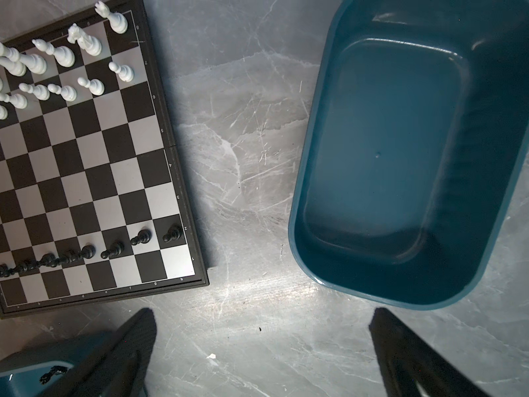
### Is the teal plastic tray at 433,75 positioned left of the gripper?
no

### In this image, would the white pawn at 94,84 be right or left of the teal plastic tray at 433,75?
left

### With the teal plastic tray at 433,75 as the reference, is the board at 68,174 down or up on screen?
down

